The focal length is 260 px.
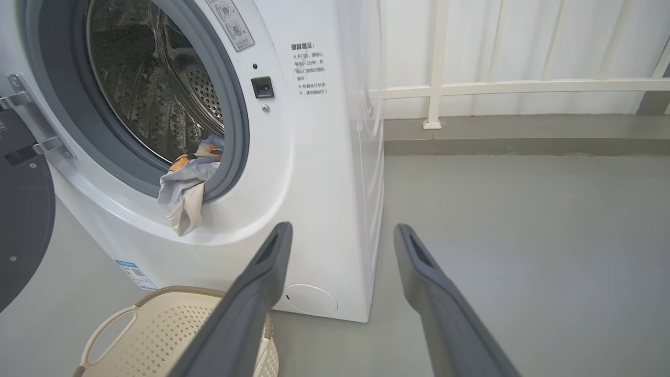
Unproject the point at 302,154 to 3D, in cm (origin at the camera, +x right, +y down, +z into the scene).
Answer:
(-3.8, -3.8, 29.6)

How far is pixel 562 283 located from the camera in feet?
1.68

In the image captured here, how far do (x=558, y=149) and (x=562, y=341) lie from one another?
717 mm

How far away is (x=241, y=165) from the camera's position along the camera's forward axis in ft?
1.16

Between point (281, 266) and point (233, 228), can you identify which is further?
point (233, 228)

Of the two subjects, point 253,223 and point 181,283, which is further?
point 181,283

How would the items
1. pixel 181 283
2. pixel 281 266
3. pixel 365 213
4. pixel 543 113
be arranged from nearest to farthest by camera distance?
pixel 281 266, pixel 365 213, pixel 181 283, pixel 543 113

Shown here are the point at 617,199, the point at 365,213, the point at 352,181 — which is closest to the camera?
the point at 352,181

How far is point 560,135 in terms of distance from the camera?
86.1cm

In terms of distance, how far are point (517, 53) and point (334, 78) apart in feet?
3.09

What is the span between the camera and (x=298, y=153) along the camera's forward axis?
0.971 feet

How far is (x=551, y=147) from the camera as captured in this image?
0.88 m

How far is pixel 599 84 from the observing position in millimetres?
818

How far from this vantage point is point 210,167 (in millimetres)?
404

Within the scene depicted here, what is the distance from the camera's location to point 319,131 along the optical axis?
0.900 feet

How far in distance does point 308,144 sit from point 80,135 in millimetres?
390

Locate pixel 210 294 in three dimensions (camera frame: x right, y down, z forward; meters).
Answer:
(-0.226, 0.195, 0.457)

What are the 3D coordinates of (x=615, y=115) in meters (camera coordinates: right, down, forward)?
(1.077, -0.274, 0.922)

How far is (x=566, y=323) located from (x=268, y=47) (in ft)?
2.16

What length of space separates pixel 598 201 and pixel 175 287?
1.06 m

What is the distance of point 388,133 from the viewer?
1.05 metres

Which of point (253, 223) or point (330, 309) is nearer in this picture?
point (253, 223)

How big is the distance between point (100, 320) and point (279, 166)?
2.214ft
